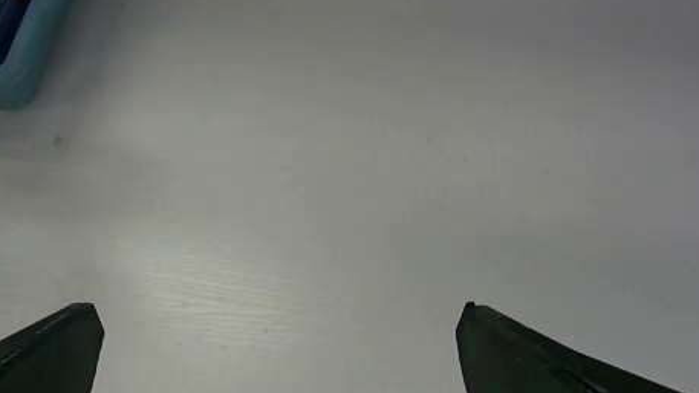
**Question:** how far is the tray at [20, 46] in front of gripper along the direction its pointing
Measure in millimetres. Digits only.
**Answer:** 360

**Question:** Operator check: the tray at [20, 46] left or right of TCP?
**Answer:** left

